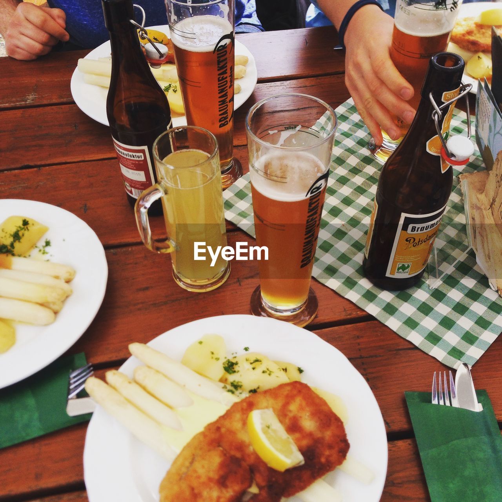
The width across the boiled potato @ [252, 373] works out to 3.6 cm.
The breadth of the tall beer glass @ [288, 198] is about 6.6 cm.
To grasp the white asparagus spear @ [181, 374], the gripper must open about 1.7 cm.
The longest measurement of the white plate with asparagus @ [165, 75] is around 25.0 cm.
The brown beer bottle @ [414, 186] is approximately 6.9 cm in width.
